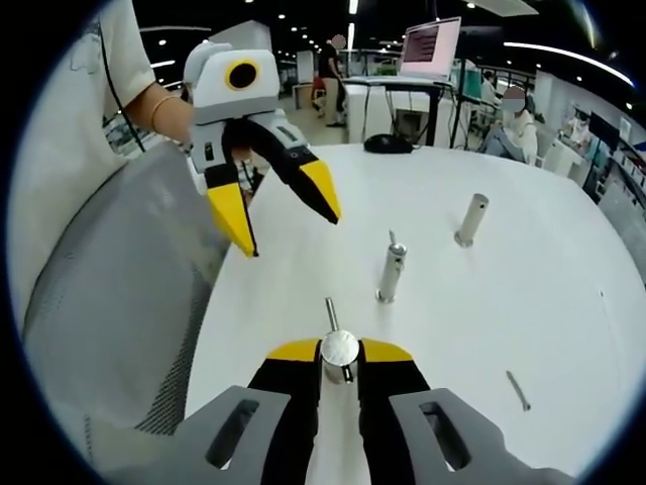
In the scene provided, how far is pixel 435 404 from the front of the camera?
47 millimetres

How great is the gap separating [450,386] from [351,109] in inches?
83.89

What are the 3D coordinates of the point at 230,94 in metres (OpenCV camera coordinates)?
(-0.083, -0.121, 0.125)

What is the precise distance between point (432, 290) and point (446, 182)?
240 mm

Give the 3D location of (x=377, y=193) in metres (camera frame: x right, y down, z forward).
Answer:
(0.065, -0.078, 0.312)

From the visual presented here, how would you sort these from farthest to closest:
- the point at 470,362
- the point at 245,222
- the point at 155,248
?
the point at 155,248 → the point at 470,362 → the point at 245,222

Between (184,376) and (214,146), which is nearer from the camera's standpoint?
(214,146)

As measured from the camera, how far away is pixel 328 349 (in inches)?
4.10

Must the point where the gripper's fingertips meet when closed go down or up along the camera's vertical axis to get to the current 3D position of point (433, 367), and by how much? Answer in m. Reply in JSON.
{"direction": "down", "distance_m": 0.035}

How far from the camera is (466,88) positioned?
108.1cm

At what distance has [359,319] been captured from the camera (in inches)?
6.87

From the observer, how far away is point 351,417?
116mm

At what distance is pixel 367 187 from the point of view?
1.062 feet

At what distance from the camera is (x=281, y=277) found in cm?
21.1

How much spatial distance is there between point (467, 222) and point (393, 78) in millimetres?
512

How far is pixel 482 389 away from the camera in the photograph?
113 millimetres

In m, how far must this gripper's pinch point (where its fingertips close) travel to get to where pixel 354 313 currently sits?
0.056

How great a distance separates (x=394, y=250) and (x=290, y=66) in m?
5.718

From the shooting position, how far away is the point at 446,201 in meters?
0.293

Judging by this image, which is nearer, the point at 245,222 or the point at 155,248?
the point at 245,222

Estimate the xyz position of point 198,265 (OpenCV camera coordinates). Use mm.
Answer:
(-176, 25, 236)

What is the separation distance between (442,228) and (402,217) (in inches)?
2.19

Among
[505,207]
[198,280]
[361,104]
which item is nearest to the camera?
[198,280]

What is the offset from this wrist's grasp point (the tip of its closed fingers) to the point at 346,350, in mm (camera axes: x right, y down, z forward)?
(3, -7, -22)

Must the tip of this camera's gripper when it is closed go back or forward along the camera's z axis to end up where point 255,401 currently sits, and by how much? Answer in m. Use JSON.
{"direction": "back", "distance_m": 0.076}

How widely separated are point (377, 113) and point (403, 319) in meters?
1.948

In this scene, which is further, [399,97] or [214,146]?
[399,97]
